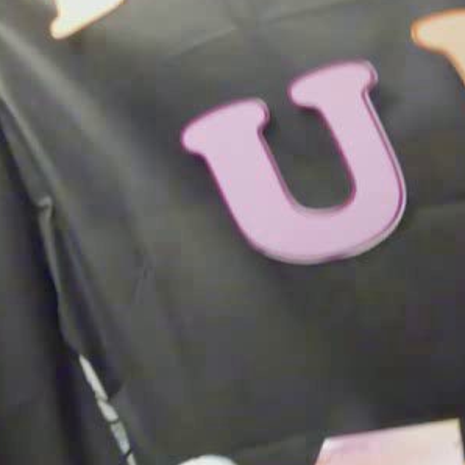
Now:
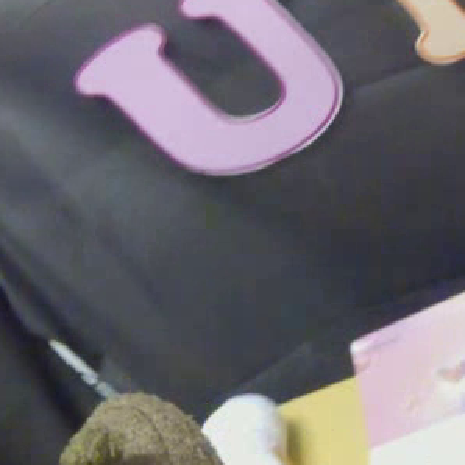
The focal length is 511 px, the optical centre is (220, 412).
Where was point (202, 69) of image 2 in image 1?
[289, 155]
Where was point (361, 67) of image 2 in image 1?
[428, 188]
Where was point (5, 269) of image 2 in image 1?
[68, 281]
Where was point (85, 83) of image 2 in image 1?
[189, 139]
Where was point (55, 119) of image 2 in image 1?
[156, 162]
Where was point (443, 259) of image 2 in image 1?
[450, 393]
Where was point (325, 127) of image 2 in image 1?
[379, 239]
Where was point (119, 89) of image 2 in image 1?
[215, 154]
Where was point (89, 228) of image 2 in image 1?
[151, 270]
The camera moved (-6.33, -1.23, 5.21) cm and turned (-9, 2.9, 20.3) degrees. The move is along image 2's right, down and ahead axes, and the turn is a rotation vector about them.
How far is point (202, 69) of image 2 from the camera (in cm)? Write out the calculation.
Same point in image 1: (289, 155)
Lens distortion: too large to triangulate
Depth by eye ≈ 50.1 cm
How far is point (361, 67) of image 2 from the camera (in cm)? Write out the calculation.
Same point in image 1: (428, 188)
Lens distortion: too large to triangulate
Depth by eye ≈ 46.5 cm
